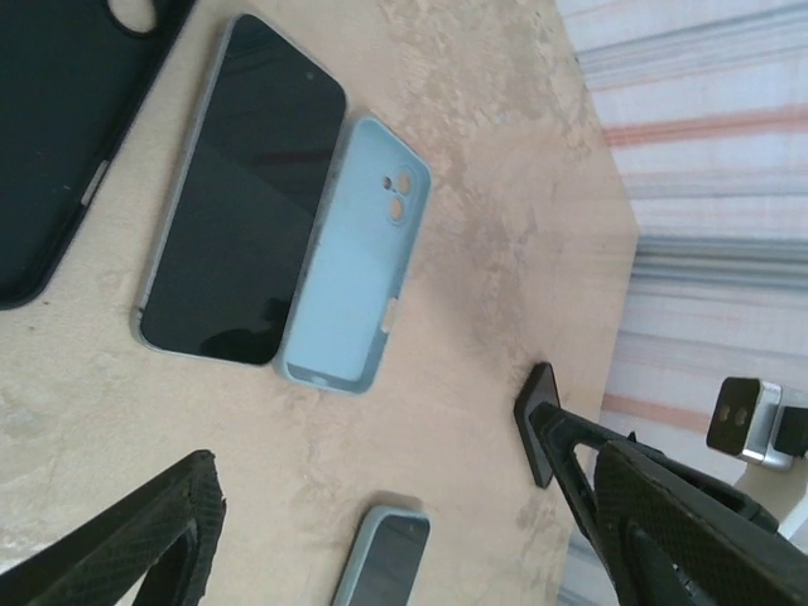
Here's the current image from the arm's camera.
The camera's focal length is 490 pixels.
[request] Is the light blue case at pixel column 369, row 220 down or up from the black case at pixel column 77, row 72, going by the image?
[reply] down
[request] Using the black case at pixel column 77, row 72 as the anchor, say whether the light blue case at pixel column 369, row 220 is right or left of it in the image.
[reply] right
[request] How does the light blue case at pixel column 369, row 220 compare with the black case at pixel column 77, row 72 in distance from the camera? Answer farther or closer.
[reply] farther
